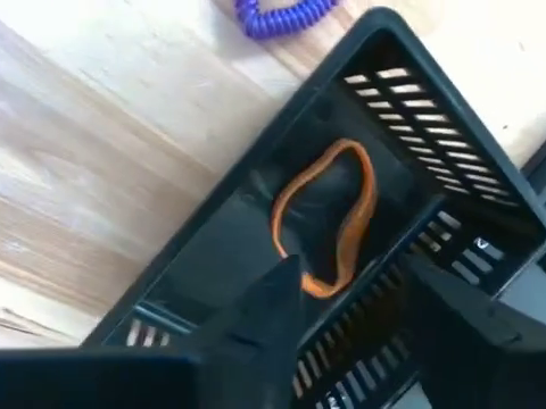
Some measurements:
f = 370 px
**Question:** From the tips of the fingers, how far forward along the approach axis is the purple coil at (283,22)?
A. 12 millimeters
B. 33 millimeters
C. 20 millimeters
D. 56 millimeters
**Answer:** D

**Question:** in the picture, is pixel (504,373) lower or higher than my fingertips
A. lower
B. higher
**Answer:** A

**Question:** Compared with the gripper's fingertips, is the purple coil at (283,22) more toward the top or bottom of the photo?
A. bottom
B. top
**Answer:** B

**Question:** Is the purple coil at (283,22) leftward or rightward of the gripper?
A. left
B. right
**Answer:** A

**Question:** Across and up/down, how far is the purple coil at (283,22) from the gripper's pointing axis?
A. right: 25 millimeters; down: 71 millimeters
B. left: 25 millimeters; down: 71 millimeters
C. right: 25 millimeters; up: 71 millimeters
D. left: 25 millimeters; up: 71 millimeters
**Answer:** D

